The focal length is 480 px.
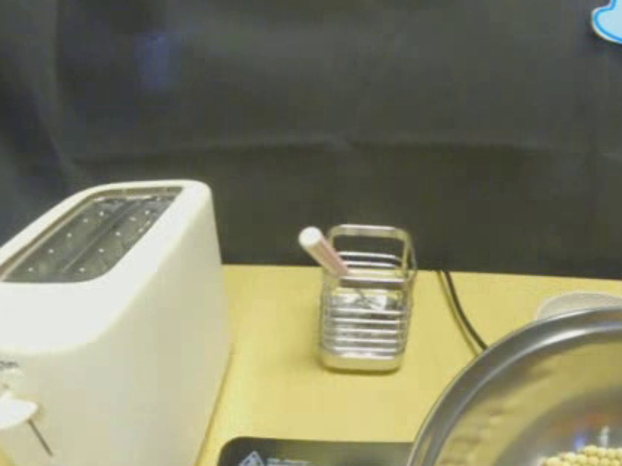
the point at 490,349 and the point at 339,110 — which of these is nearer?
the point at 490,349

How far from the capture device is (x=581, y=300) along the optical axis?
0.47m

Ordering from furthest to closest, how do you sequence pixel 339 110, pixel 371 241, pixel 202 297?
pixel 339 110, pixel 371 241, pixel 202 297

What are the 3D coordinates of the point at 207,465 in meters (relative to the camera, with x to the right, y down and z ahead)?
(-0.081, 0.189, 0.304)

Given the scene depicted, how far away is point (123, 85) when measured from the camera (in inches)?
20.43

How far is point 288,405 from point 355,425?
0.196ft

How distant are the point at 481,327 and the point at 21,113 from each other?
2.074 feet

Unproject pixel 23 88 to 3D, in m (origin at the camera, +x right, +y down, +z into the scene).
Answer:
(-0.366, -0.227, 0.505)

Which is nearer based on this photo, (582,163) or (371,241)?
(371,241)

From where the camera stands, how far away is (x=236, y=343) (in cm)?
44.7

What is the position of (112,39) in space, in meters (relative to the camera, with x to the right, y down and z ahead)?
(-0.236, -0.272, 0.492)

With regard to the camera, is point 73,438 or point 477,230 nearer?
point 73,438

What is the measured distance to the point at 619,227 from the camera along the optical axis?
575 mm

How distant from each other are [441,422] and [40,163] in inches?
23.64

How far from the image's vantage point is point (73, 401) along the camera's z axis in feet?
0.66

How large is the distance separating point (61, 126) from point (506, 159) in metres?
0.56

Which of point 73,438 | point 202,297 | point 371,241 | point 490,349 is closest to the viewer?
point 490,349

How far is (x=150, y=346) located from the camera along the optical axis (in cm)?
24.4

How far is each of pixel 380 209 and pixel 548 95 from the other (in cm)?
27.1

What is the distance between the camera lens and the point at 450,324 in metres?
0.48

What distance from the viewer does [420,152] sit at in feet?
1.82

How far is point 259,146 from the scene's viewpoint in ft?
1.83

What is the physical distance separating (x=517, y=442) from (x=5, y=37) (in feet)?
2.30
